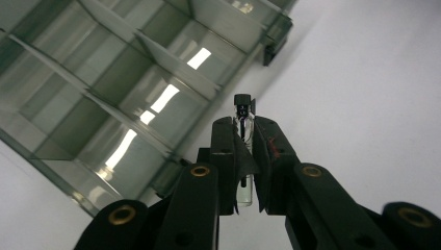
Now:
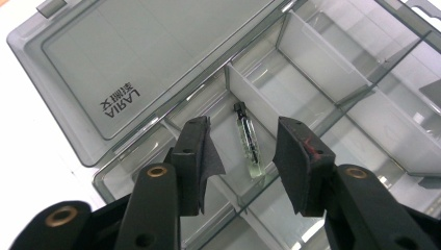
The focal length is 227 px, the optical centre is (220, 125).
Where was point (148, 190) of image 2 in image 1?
on the gripper
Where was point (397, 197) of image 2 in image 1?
[251, 80]
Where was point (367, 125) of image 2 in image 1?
[214, 24]
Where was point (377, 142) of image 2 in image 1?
[228, 39]
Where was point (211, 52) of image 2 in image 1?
out of view
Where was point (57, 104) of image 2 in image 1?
out of view
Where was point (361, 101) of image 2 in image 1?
[194, 0]
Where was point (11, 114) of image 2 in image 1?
out of view
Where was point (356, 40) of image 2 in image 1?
out of view
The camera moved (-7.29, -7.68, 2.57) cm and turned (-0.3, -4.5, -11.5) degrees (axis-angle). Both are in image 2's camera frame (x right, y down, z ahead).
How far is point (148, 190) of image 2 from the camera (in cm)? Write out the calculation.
In image 1: it moves with the camera, so can't triangulate
Depth ≈ 6.2 cm
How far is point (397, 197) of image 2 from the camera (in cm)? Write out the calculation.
In image 1: (251, 80)
Lens distortion: small
Without the rotation = (251, 80) rotated by (0.3, 4.5, 11.5) degrees = (278, 87)
Shift in x = 278 − 397 = -119 px
Pixels from centre = 278 − 220 = 58 px
Depth = (focal length × move right − pixels from centre × move ahead) ÷ shift = (227 × (-7.29) − 58 × 2.57) ÷ (-119) = (-1654.83 − 149.06) ÷ (-119) = -1803.89 ÷ (-119) = 15.2 cm
